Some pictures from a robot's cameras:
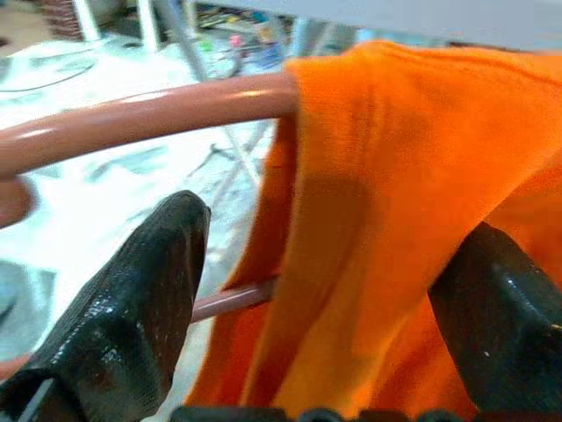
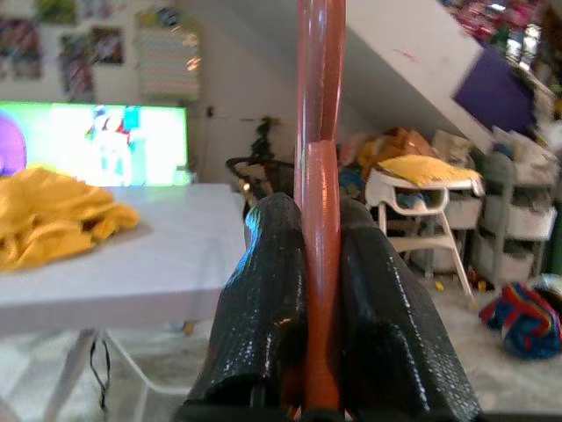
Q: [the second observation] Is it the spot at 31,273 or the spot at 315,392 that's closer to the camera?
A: spot at 315,392
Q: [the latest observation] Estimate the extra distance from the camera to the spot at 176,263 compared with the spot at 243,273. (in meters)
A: 0.389
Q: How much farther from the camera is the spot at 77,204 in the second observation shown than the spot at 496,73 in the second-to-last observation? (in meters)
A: 0.486
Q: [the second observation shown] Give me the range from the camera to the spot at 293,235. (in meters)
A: 0.074
